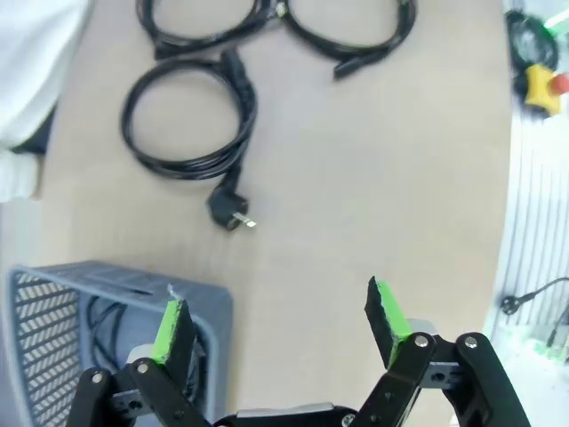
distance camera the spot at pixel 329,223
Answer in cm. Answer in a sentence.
The camera sees the spot at pixel 329,223 at a depth of 34.1 cm.

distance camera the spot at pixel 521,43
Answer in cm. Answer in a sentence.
The camera sees the spot at pixel 521,43 at a depth of 44.7 cm.

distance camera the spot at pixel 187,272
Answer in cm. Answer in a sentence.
The camera sees the spot at pixel 187,272 at a depth of 34.6 cm.

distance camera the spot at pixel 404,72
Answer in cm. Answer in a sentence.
The camera sees the spot at pixel 404,72 at a depth of 33.4 cm.

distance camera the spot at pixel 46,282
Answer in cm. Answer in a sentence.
The camera sees the spot at pixel 46,282 at a depth of 27.9 cm.

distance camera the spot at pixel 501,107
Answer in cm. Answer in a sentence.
The camera sees the spot at pixel 501,107 at a depth of 33.2 cm.

